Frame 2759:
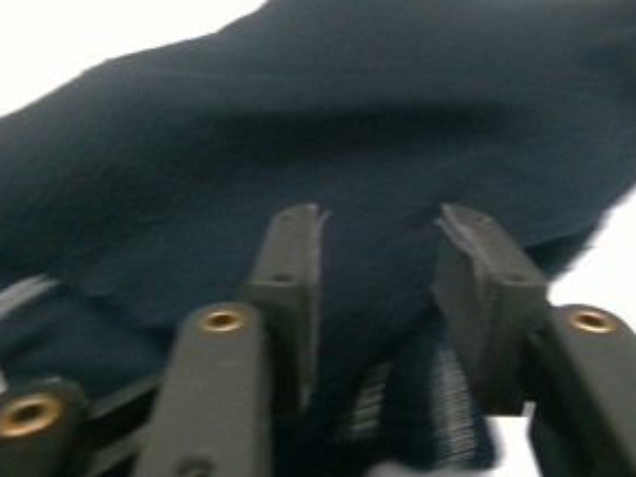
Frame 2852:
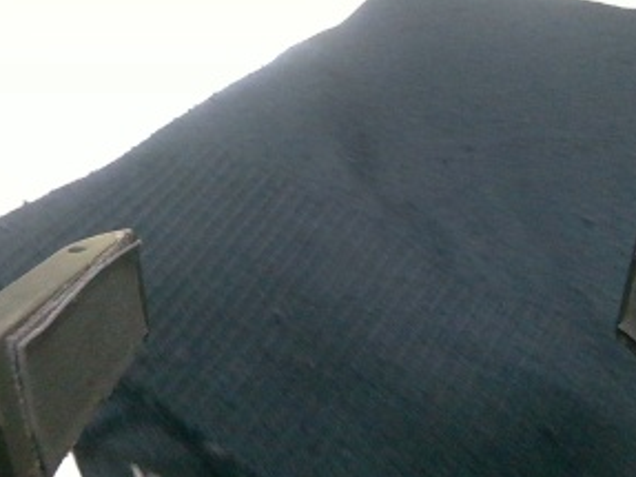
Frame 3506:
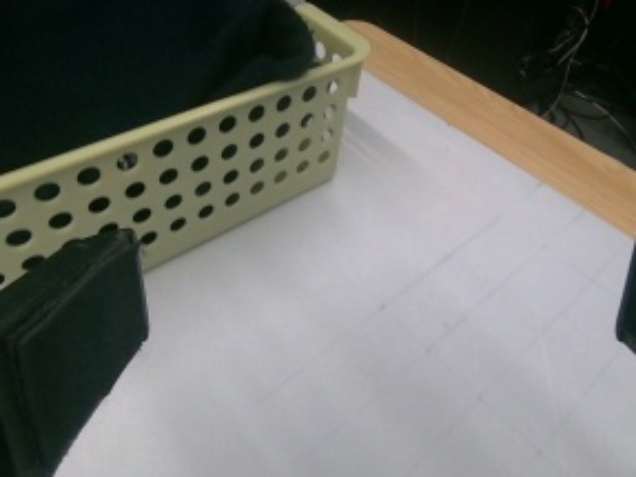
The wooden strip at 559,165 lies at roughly 34.0 cm from the camera.
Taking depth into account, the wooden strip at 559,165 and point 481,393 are 20.8 cm apart.
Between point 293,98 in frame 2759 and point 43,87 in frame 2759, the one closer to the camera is point 293,98 in frame 2759.
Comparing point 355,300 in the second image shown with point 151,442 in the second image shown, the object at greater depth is point 355,300 in the second image shown.
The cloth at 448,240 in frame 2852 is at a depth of 17.5 cm.
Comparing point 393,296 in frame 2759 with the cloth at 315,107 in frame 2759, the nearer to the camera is point 393,296 in frame 2759.
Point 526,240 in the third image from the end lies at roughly 18.3 cm from the camera.
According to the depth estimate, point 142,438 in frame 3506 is 18.8 cm from the camera.
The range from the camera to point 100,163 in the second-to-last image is 22.6 cm.
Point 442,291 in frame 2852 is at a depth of 15.9 cm.
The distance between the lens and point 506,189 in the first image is 19.7 cm.
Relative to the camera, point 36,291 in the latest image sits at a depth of 6.8 cm.
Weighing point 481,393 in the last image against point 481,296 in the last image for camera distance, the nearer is point 481,393 in the last image.
